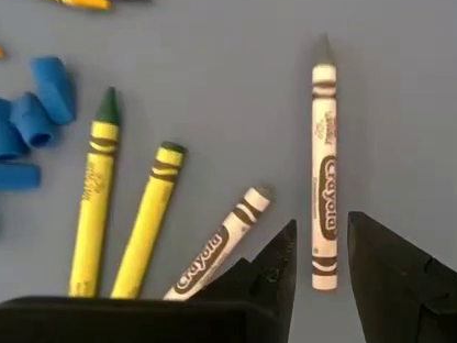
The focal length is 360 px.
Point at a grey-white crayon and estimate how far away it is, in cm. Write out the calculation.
Pixel: (323, 154)
Opposite edges: (324, 36), (324, 290)
Apparent size = 290 - 36 = 254 px
Actual size: about 9.1 cm
Depth = focal length * actual size / apparent size = 360 * 9.1 / 254 = 12.9 cm
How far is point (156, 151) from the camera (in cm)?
13.5
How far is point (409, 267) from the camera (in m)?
0.070
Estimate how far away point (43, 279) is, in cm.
13.7
